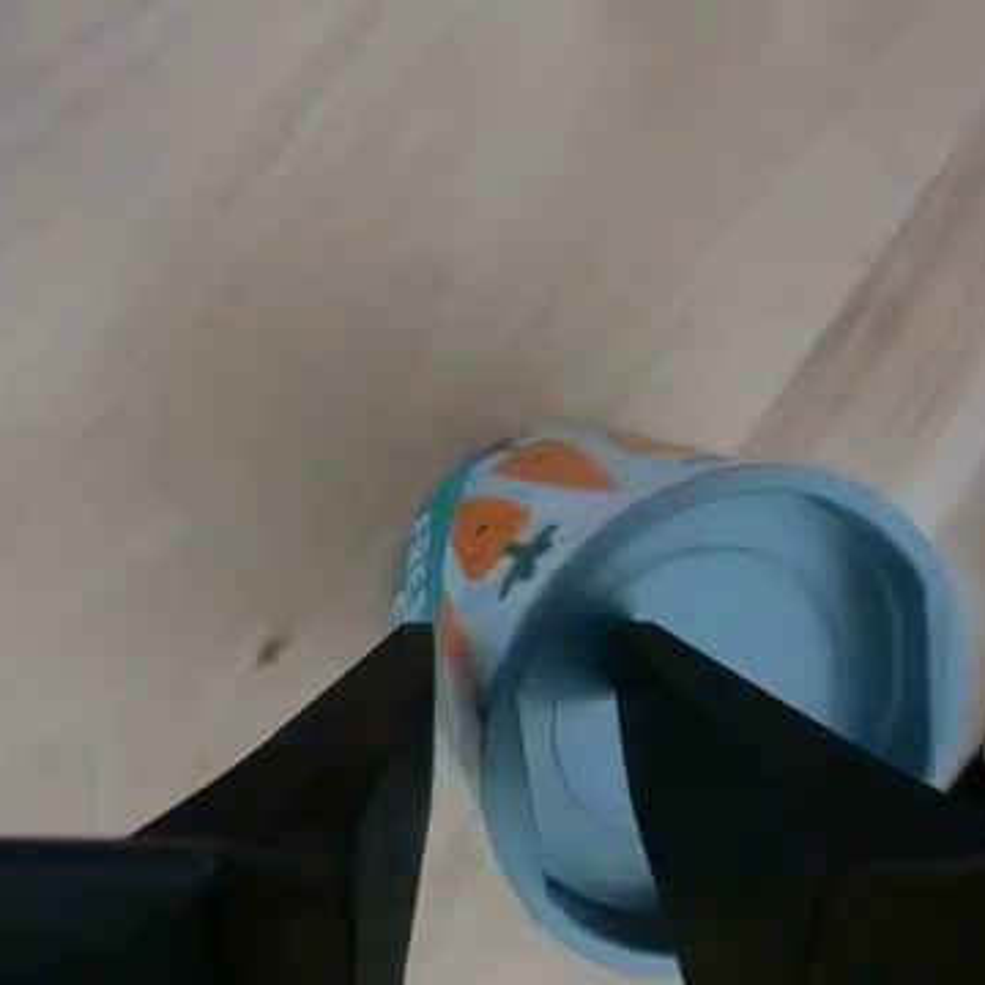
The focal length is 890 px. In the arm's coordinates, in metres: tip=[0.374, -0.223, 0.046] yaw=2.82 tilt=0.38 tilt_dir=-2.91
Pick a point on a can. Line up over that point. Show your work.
Can: at (586, 521)
Spot straight below the gripper: (522, 656)
Offset right in the picture ≈ 0.007 m
Offset up in the picture ≈ 0.017 m
Picture right, in the arm's axes = (cos(yaw), sin(yaw)) = (cos(2.82), sin(2.82)) = (-0.949, 0.316)
Picture up, in the arm's axes = (-sin(yaw), cos(yaw)) = (-0.316, -0.949)
Move = offset right * picture right + offset up * picture up = 0.007 * (-0.949, 0.316) + 0.017 * (-0.316, -0.949) = (-0.012, -0.014) m
Goal = tip + move = (0.374, -0.223) + (-0.012, -0.014) = (0.362, -0.237) m
Distance to move = sqrt((-0.012)^2 + (-0.014)^2) = 0.018 m
Lined up before moving (within 0.02 m)? 0.018 < 0.02, so yes
